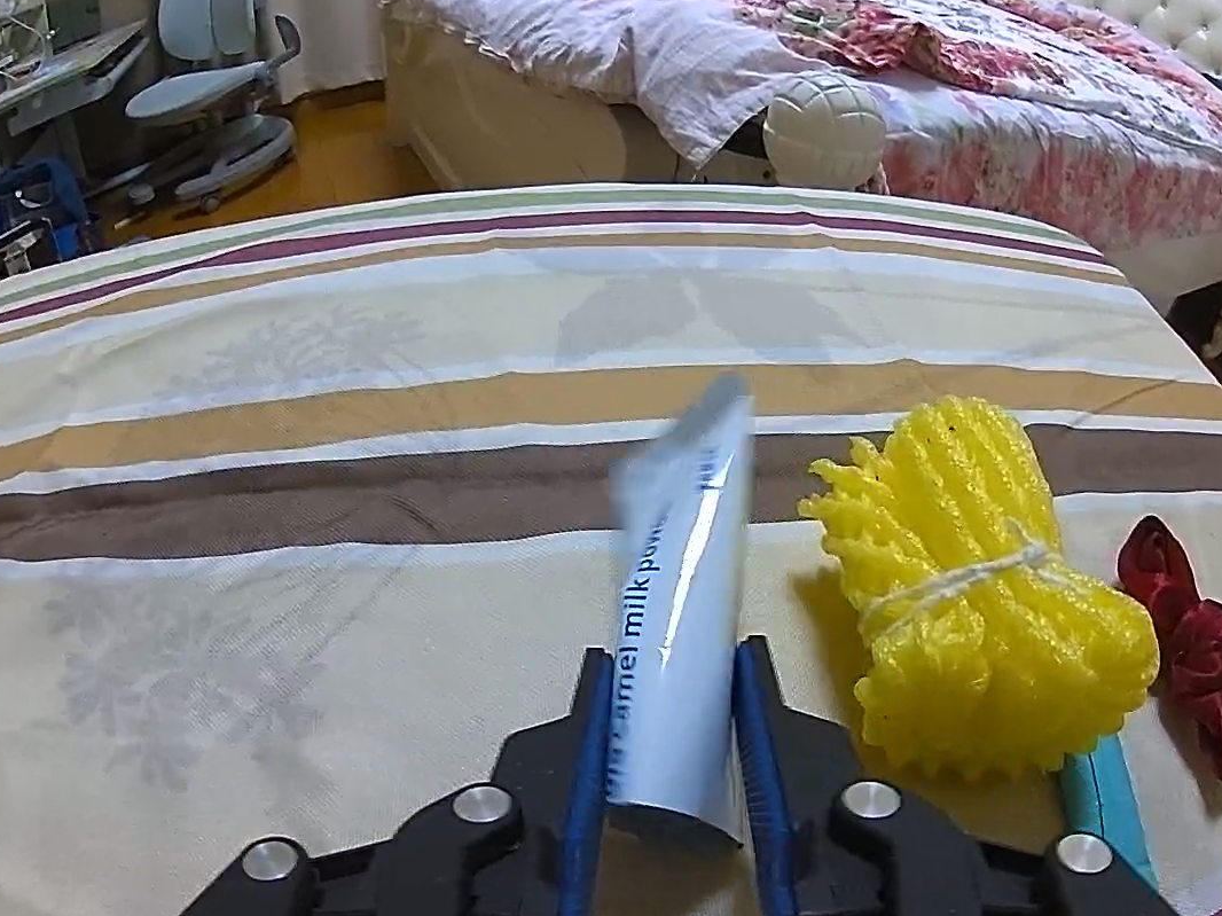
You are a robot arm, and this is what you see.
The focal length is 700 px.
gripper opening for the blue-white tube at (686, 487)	0.020 meters
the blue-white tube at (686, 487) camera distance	0.136 meters
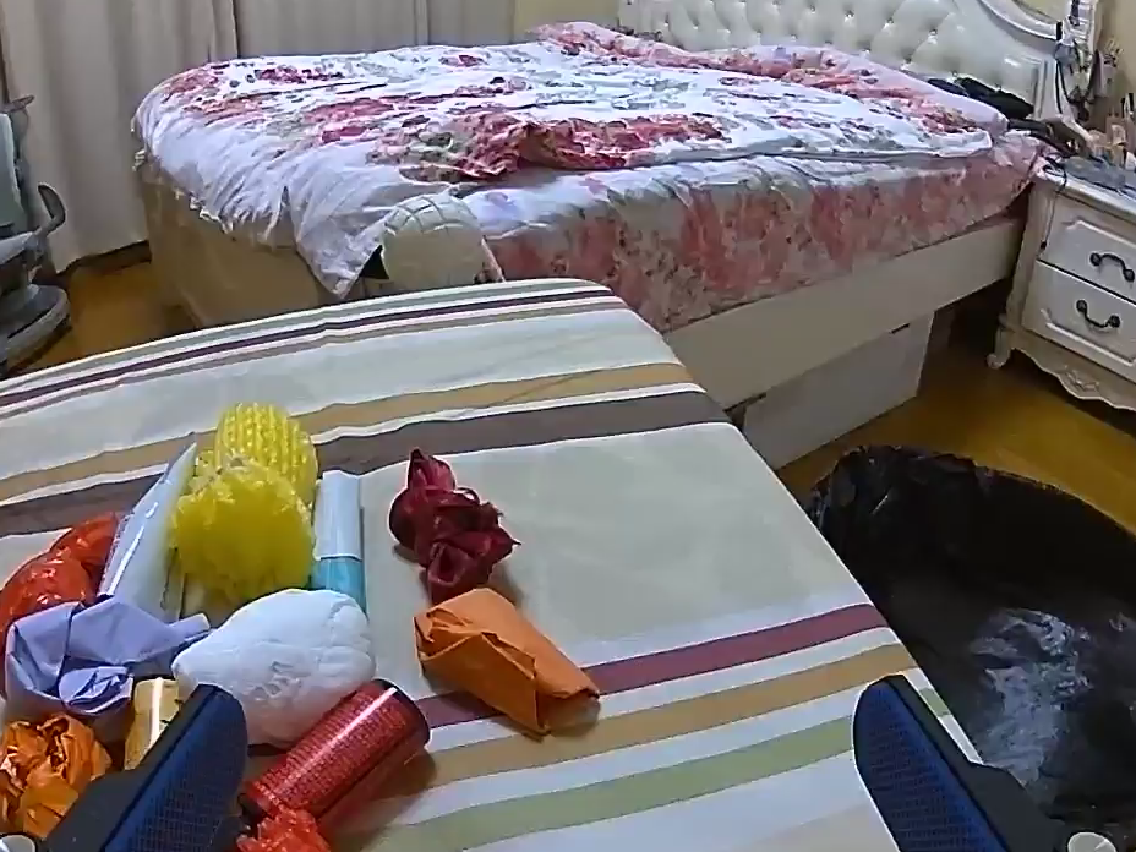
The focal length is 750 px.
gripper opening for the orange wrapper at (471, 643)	0.027 meters
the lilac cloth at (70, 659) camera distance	0.184 meters
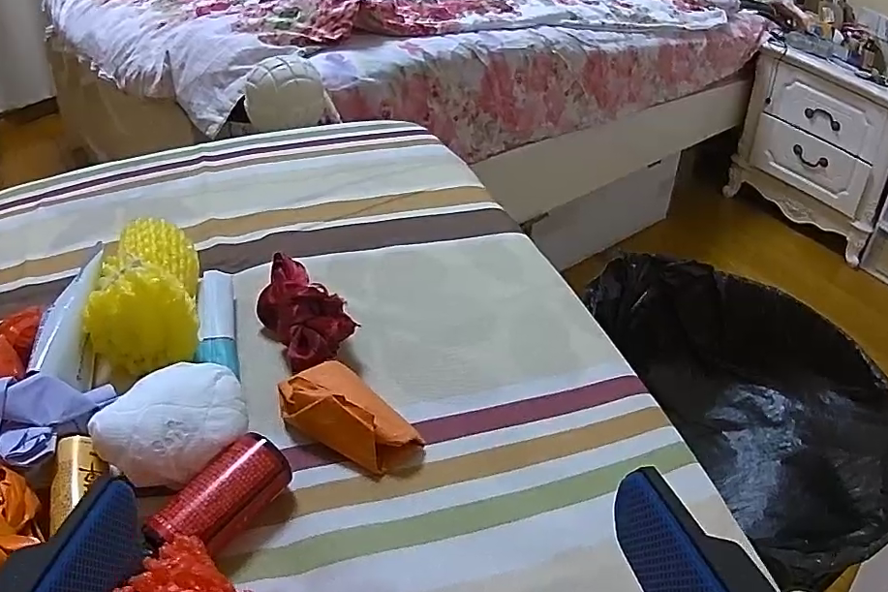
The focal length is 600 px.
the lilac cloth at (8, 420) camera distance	0.188 meters
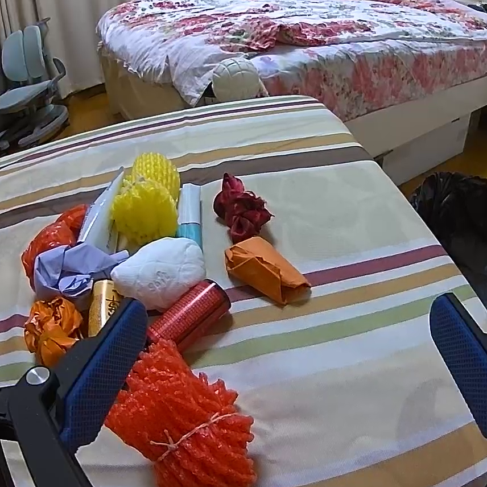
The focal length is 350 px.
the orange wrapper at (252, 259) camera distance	0.210 meters
